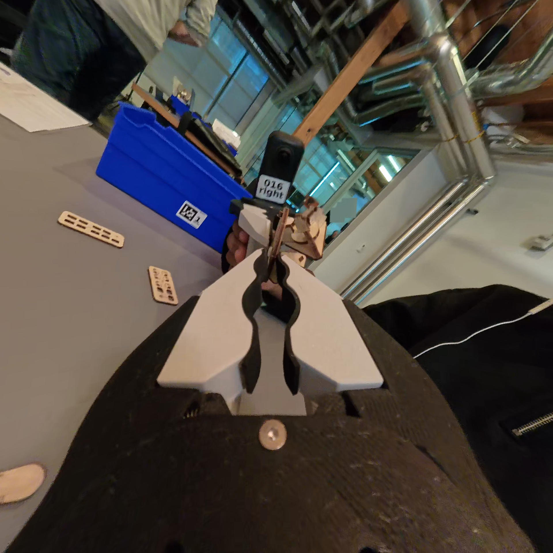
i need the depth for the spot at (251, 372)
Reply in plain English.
2.7 inches.
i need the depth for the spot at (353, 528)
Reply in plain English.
1.5 inches.
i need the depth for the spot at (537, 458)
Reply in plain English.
8.7 inches.
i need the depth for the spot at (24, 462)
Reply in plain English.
3.9 inches.
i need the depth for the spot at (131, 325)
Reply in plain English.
7.3 inches.
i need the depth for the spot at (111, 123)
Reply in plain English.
118.5 inches.
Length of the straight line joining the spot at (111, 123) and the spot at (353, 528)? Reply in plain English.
Looks like 165.2 inches.
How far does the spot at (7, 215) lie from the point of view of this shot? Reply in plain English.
The spot at (7, 215) sits about 7.2 inches away.
